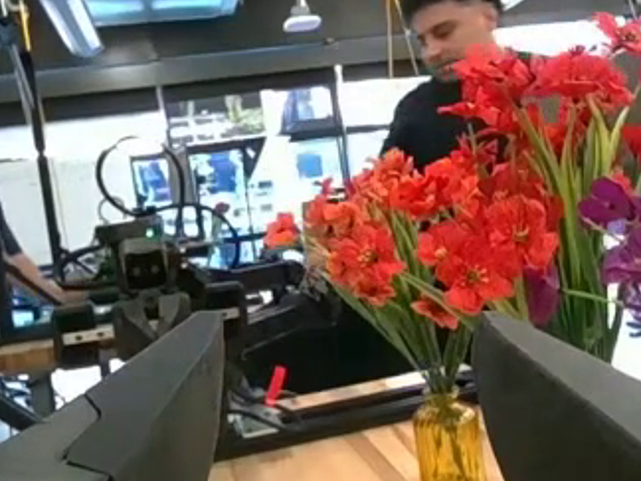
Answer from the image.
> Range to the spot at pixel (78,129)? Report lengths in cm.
475.1 cm
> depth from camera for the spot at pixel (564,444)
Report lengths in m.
0.078 m
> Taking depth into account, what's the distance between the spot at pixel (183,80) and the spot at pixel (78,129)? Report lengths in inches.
34.2 in
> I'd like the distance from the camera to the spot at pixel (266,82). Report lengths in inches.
197.6 in
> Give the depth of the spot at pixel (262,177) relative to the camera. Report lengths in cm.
498.0 cm
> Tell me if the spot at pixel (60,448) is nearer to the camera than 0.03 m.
no
